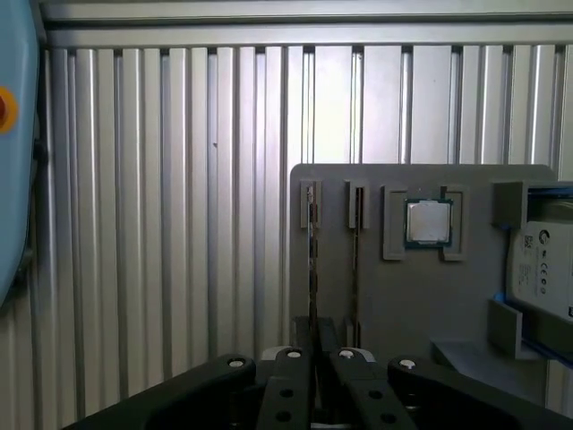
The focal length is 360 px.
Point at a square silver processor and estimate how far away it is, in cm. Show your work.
Position in the image: (426, 215)
Endpoints: (407, 221), (450, 222)
Span in pixels = sqrt((450 - 407)^2 + (222 - 221)^2) = 43 px
True span ≈ 3.3 cm
Depth = focal length * true span / span in pixels = 360 * 3.3 / 43 = 27.6 cm
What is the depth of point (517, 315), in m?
0.247
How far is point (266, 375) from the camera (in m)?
0.109
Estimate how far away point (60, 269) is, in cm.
30.4
